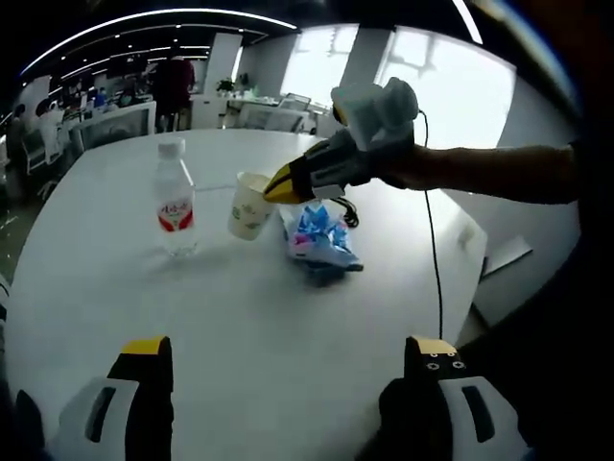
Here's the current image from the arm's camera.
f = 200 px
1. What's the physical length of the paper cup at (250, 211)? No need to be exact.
10 cm
